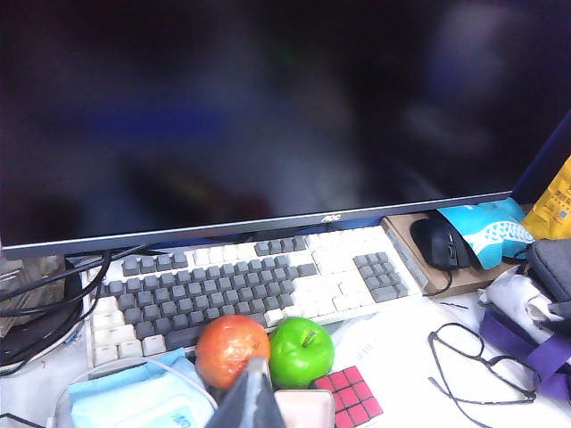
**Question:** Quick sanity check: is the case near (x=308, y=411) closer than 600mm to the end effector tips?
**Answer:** yes

